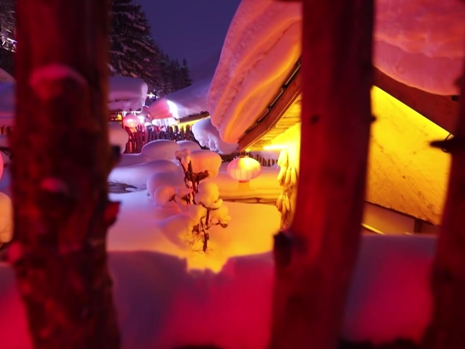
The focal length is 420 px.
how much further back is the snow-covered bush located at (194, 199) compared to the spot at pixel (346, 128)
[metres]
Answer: Approximately 2.97 m.
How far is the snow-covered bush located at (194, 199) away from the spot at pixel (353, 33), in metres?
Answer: 3.08 m
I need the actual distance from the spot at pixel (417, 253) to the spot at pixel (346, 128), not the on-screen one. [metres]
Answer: That's roughly 0.69 m.
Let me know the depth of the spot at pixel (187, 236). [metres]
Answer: The depth is 4.06 m.
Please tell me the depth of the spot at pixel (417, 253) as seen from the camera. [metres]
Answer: About 1.55 m from the camera.
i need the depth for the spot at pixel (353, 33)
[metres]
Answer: Around 1.17 m.
